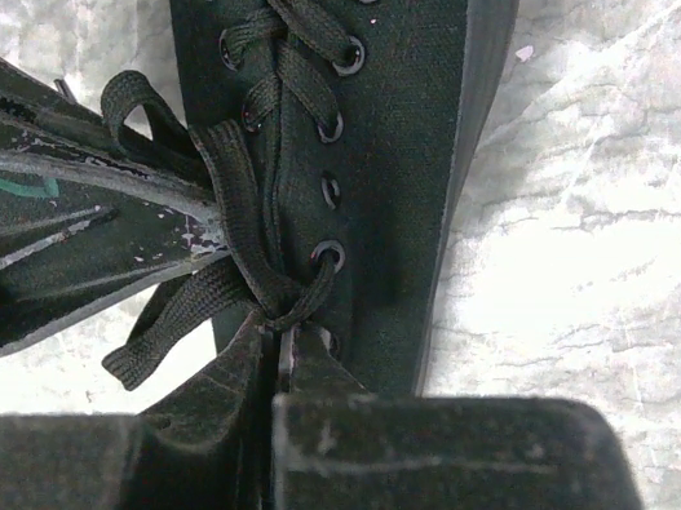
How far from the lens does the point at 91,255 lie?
13.5 centimetres

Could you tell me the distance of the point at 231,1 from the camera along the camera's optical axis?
5.02 inches

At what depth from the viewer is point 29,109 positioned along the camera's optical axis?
0.392ft

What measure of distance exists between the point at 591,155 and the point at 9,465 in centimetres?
16.2

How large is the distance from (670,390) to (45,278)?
0.187 meters

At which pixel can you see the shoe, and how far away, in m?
(384,140), 0.139 m

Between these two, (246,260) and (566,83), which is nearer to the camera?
(246,260)

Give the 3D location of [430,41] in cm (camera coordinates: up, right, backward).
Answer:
(4.9, 2.0, -12.9)

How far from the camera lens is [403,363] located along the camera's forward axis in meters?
0.169

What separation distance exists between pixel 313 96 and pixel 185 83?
4.0 centimetres

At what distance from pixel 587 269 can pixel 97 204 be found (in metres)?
0.140

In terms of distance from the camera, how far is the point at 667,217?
16.1cm

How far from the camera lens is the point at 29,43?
7.89 inches

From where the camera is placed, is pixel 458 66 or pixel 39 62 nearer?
pixel 458 66

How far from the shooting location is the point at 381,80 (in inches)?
5.22

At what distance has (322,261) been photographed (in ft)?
0.451

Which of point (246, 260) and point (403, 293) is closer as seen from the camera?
point (246, 260)

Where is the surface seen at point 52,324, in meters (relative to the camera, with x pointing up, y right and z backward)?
(-0.018, -0.073, -0.138)
